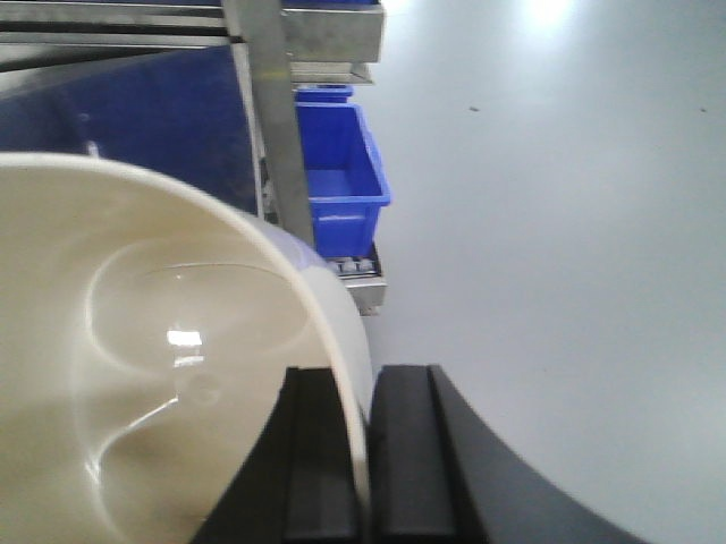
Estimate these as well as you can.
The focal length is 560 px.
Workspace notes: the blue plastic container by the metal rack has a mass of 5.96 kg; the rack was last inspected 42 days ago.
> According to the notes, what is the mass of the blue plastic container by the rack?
5.96 kg
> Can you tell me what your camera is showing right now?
A large, glossy cream-white rounded object fills the lower left beside dark gripper parts, with blue plastic containers on a metal rack and a smooth grey floor behind.
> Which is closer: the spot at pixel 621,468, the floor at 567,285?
The spot at pixel 621,468 is the nearer one.
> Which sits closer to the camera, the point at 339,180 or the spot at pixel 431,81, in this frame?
That's the point at 339,180.
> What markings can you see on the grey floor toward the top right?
A couple of small dark spots
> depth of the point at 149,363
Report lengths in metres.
Estimated at 0.19 m.
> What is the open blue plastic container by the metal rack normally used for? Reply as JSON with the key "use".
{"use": "holding and storing items"}
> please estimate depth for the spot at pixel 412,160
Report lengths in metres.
Roughly 1.88 m.
